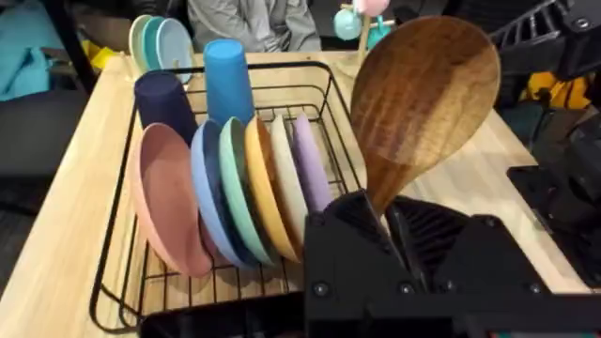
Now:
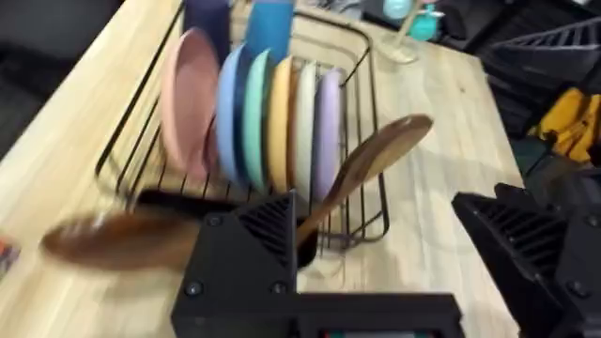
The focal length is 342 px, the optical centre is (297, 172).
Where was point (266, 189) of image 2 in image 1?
[273, 260]
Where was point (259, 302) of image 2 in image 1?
on the gripper
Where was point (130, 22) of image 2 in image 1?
[94, 126]
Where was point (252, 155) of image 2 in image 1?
[246, 229]
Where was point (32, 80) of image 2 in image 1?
[22, 204]
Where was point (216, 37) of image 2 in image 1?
[177, 119]
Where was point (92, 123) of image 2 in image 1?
[78, 244]
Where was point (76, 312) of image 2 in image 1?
out of view
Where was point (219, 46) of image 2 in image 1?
[183, 127]
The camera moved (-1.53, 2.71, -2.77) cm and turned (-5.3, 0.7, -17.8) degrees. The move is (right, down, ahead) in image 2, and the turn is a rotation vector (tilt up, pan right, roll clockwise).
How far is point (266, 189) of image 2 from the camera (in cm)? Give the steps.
Same point in image 1: (273, 260)
Lens distortion: small
Without the rotation = (273, 260) rotated by (5.3, -0.7, 17.8) degrees = (249, 216)
Disparity in y = 216 − 189 = 27 px
Pixels from centre = 216 − 172 = 44 px
Depth = (focal length × move down − pixels from centre × move ahead) / disparity = (342 × 2.71 − 44 × (-2.77)) / 27 = (926.82 − (-121.88)) / 27 = 1048.7 / 27 = 38.8 cm
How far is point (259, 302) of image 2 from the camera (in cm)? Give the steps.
Same point in image 1: it moves with the camera, so can't triangulate
Depth ≈ 10.1 cm
